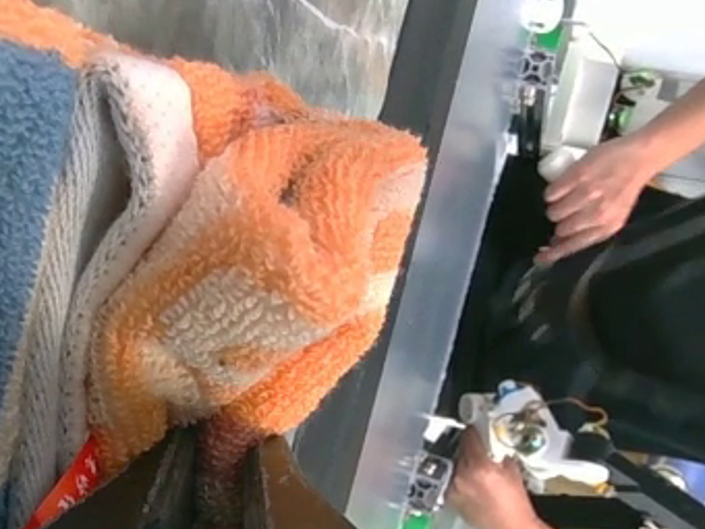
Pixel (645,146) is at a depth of 88 cm.
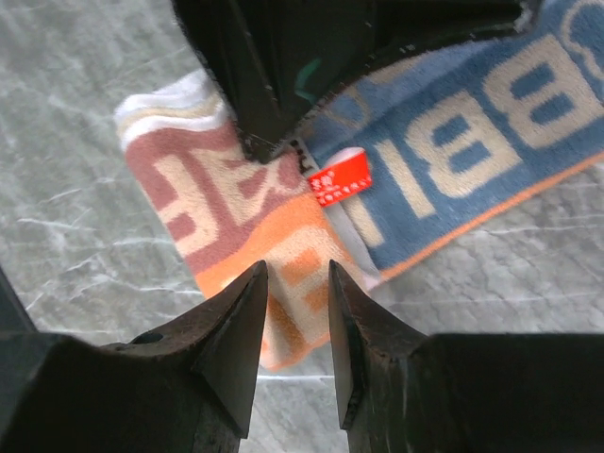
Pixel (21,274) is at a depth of 23 cm.
